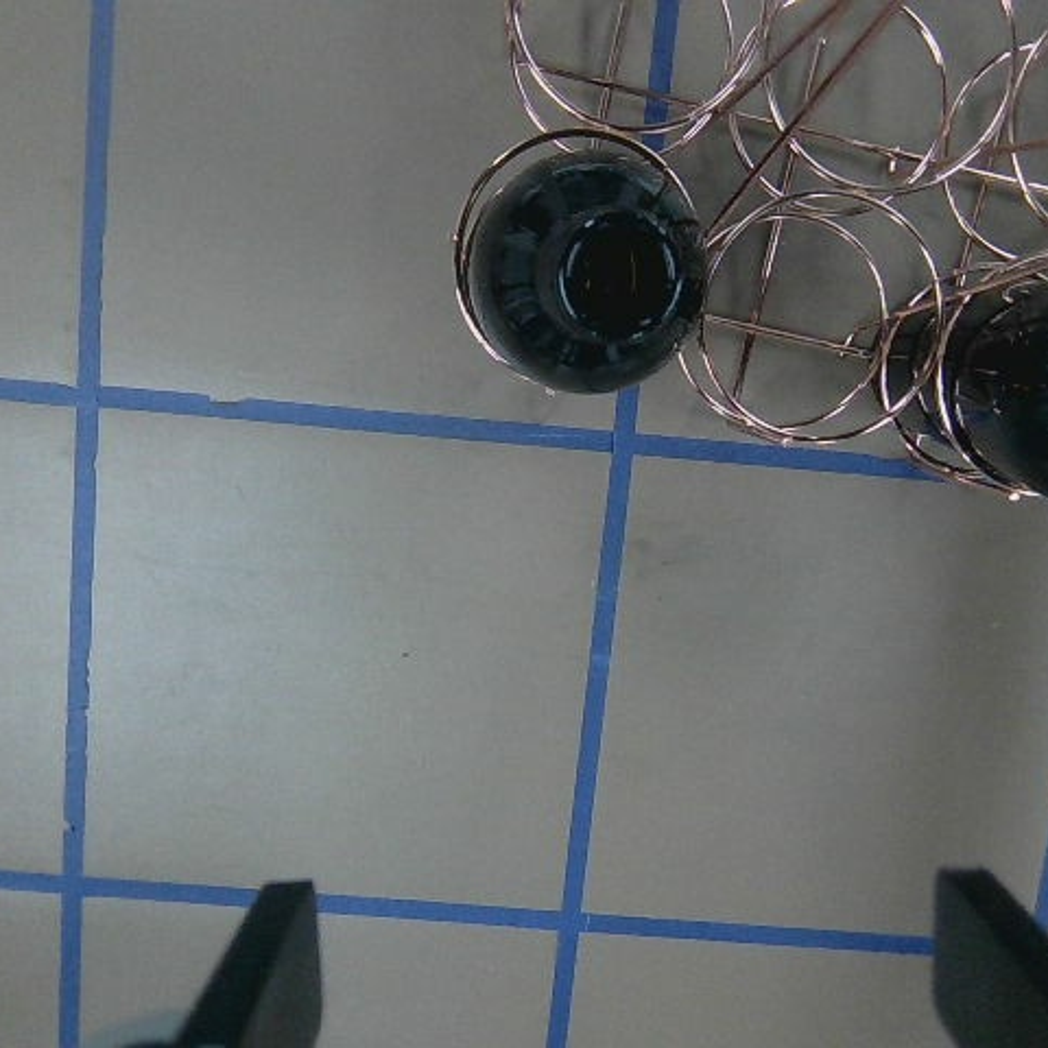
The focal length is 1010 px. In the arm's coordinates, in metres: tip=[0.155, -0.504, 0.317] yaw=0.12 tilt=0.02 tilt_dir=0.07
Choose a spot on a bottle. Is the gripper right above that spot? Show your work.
Bottle: pixel (586, 282)
Spot straight below the gripper: (560, 586)
Error right in the image ≈ -0.001 m
Error up in the image ≈ 0.103 m
Image right, in the arm's axes = (cos(yaw), sin(yaw)) = (cos(0.12), sin(0.12)) = (0.993, 0.120)
Image up, in the arm's axes = (-sin(yaw), cos(yaw)) = (-0.120, 0.993)
Move = error right × image right + error up × image up = -0.001 × (0.993, 0.120) + 0.103 × (-0.120, 0.993) = (-0.013, 0.102) m
New position = tip + move = (0.155, -0.504) + (-0.013, 0.102) = (0.142, -0.402) m
Length of the move = √((-0.013)² + 0.102²) = 0.103 m
Lined up (within 0.02 m)? 0.103 ≥ 0.02, so no
